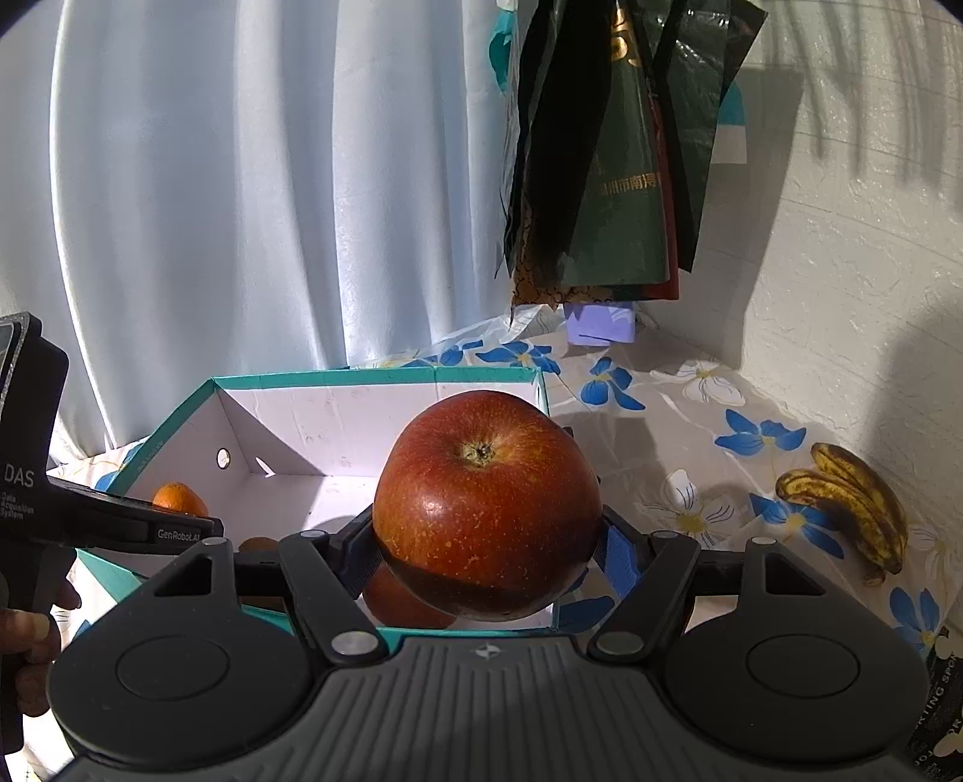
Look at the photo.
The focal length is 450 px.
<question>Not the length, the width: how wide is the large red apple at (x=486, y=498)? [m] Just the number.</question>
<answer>0.058</answer>
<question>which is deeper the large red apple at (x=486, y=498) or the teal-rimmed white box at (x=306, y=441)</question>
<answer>teal-rimmed white box</answer>
